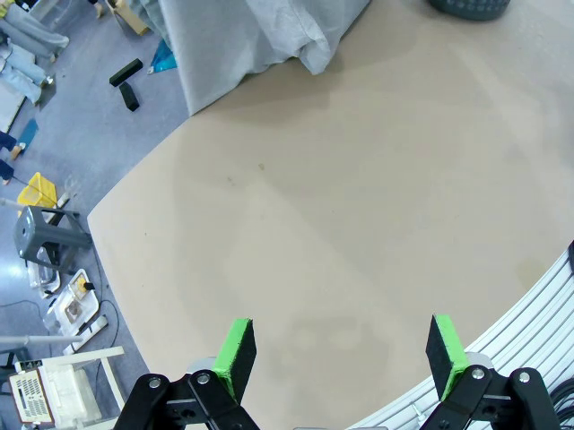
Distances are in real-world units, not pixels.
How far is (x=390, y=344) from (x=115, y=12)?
2.909 metres

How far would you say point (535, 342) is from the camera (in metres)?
0.443

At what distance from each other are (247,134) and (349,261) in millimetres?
269

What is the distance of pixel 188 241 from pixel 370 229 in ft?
0.969

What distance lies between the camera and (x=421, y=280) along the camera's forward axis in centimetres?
41.2

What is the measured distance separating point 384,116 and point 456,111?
11.8 centimetres

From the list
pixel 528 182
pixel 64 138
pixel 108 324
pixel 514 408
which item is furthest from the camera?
pixel 64 138

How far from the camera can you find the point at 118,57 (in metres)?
2.084

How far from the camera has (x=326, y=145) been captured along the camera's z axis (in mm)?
492

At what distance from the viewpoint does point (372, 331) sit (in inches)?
16.43

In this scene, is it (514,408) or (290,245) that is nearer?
(514,408)

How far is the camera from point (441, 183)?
0.430m

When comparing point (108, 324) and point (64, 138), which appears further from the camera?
point (64, 138)

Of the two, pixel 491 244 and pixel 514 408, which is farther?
pixel 491 244

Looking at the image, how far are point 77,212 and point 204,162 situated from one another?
1.810 meters

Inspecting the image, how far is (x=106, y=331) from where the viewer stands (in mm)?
1584

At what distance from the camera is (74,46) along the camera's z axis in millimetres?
2411

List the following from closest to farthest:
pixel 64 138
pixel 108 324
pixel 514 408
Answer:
pixel 514 408
pixel 108 324
pixel 64 138

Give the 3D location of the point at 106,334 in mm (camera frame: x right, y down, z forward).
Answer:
(-1028, 661, 1579)

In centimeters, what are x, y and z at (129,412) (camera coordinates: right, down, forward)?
(-4.5, 5.6, 7.5)

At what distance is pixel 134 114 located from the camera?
6.134ft

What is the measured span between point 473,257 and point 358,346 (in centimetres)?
20.2

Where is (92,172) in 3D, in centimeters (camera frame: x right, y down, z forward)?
(-128.6, -31.1, 188.5)
